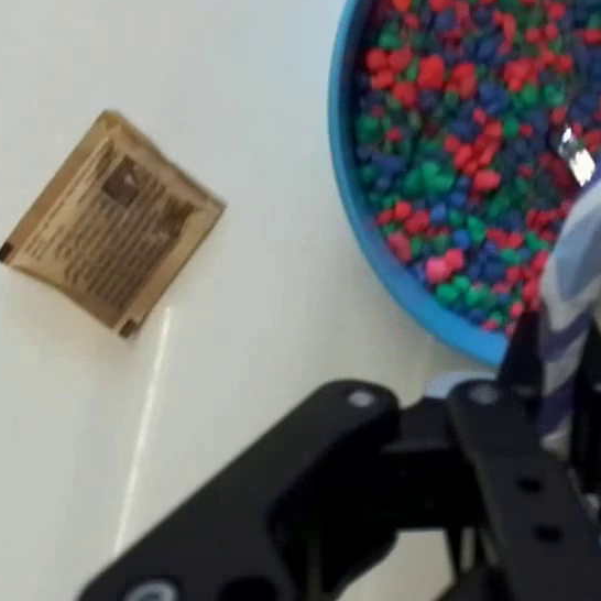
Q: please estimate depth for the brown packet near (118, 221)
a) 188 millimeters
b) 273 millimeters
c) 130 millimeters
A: b
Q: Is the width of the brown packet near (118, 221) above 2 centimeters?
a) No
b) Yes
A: b
